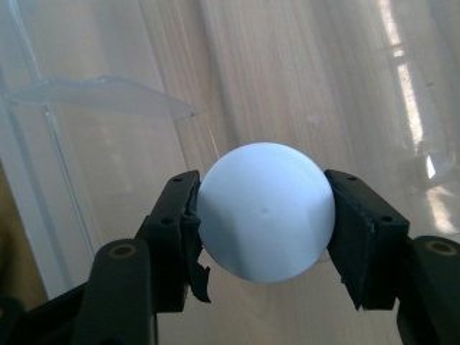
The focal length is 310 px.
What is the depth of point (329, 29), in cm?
14.7
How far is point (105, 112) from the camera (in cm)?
16.4
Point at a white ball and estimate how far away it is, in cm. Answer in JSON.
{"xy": [266, 204], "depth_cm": 8.7}
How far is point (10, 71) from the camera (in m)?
0.167
